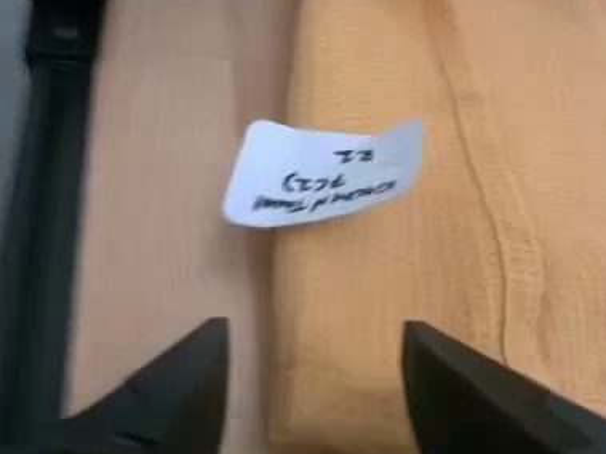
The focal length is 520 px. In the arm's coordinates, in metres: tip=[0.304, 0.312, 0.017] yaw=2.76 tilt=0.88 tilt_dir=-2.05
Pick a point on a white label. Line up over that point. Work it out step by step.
White label: at (320, 173)
Going straight down, the gripper lands at: (306, 362)
Gap right in the image: about 0.003 m
Gap up in the image: about 0.049 m
Image right, in the arm's axes = (cos(yaw), sin(yaw)) = (cos(2.76), sin(2.76)) = (-0.928, 0.372)
Image up, in the arm's axes = (-sin(yaw), cos(yaw)) = (-0.372, -0.928)
Move = gap right * image right + gap up * image up = 0.003 * (-0.928, 0.372) + 0.049 * (-0.372, -0.928) = (-0.021, -0.044) m
Target = tip + move = (0.304, 0.312) + (-0.021, -0.044) = (0.283, 0.268) m
Length of the move = sqrt((-0.021)^2 + (-0.044)^2) = 0.049 m
Lined up before the move (within 0.02 m)? 0.049 >= 0.02, so no
